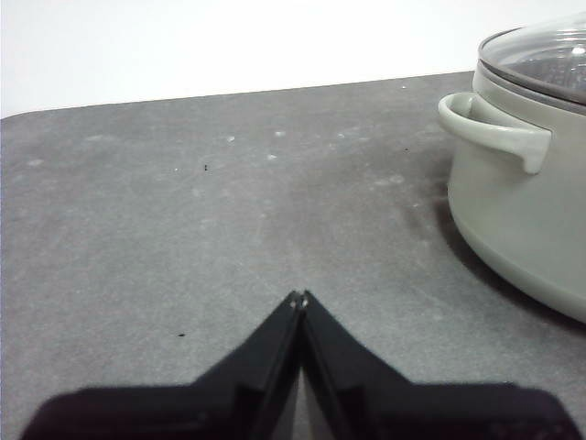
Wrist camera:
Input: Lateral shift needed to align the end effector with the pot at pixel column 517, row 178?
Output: right 12.5 centimeters
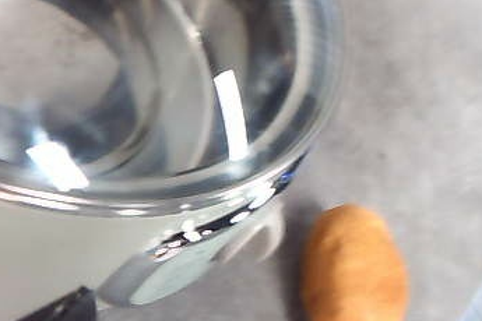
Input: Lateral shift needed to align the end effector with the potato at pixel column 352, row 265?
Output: right 2.6 centimeters
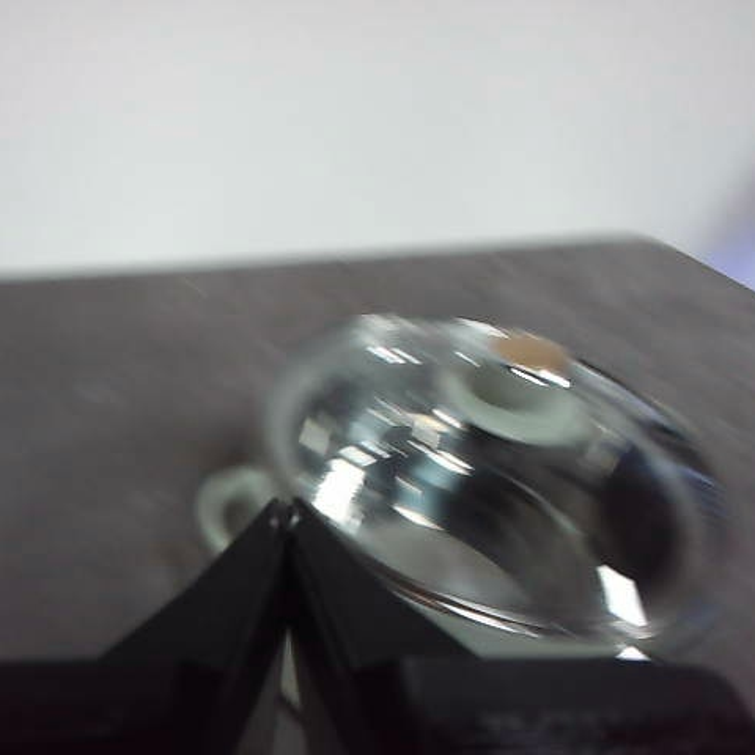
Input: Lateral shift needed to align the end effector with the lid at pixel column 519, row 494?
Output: right 15.4 centimeters
